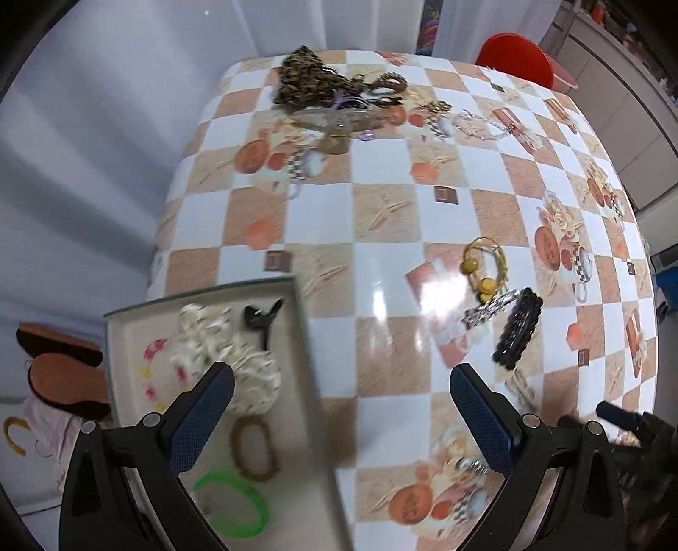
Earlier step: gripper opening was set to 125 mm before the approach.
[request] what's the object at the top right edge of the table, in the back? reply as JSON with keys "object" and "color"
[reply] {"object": "chair", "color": "red"}
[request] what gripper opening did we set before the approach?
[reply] The gripper opening was set to 125 mm.
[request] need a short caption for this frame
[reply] Gripper above hair accessories on a checkered table
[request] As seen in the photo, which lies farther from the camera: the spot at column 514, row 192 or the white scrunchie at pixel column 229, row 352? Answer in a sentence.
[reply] Depth comparison of the spot at column 514, row 192 and the white scrunchie at pixel column 229, row 352: the farther is the spot at column 514, row 192.
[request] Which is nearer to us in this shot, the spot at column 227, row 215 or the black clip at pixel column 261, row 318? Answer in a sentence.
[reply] Of the two, the spot at column 227, row 215 and the black clip at pixel column 261, row 318, the one nearest the camera is the black clip at pixel column 261, row 318.
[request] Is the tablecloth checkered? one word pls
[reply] Yes
